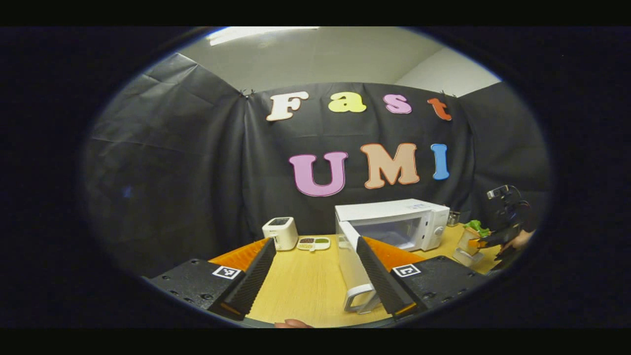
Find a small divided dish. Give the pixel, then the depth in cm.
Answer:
(313, 243), 73.4 cm

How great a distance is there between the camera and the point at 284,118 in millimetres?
815

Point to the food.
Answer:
(472,235)

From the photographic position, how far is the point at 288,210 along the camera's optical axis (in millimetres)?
854

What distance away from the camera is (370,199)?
82.5 centimetres

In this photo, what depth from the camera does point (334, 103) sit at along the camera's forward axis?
79.2 centimetres

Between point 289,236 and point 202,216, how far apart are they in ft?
1.411

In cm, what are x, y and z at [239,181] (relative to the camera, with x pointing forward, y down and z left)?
(87.6, 0.5, 46.2)

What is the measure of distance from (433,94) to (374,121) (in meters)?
0.613

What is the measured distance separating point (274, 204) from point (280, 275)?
472 mm

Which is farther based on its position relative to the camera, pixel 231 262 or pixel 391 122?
pixel 391 122

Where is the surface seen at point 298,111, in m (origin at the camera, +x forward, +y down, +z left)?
(0.809, -0.446, 0.099)

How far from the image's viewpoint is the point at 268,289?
1.194ft

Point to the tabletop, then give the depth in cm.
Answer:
(300, 286), 39.0 cm

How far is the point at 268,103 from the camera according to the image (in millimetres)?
810

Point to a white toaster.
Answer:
(280, 233)

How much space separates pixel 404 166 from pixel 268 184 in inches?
30.90

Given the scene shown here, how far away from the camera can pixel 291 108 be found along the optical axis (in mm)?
806

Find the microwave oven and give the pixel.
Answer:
(394, 224)

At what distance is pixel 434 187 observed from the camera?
0.794 metres

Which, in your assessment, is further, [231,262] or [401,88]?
[401,88]

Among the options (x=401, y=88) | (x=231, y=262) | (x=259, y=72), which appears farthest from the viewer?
(x=259, y=72)
